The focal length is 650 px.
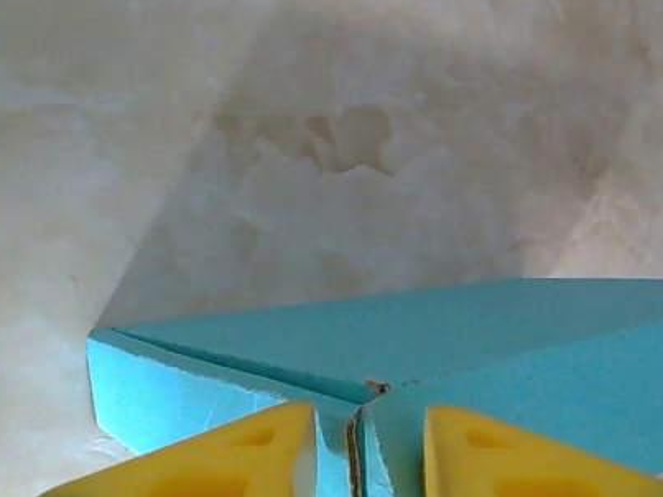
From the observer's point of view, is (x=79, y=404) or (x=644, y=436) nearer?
(x=644, y=436)

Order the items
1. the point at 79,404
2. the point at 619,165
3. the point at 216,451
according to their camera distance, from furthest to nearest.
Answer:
1. the point at 619,165
2. the point at 79,404
3. the point at 216,451

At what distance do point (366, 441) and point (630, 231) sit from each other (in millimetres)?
318

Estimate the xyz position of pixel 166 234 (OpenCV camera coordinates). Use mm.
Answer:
(-51, -5, 206)

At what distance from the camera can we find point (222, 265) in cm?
21.9

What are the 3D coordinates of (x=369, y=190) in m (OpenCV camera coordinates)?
(0.015, -0.023, 0.251)

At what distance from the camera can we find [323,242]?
24.2 centimetres

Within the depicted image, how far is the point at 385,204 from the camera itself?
0.26 meters

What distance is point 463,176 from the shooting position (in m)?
0.28

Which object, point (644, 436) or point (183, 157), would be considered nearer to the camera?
point (644, 436)

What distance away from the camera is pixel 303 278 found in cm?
23.8

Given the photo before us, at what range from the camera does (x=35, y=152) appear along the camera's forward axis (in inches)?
7.14

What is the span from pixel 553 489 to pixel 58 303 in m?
0.16

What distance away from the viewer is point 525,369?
12.3cm

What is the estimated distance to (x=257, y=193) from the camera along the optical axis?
22.3 centimetres

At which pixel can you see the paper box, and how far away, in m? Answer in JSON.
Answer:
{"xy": [591, 344], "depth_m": 0.134}

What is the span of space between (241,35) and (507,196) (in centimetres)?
15.0

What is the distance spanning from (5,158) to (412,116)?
15.0cm
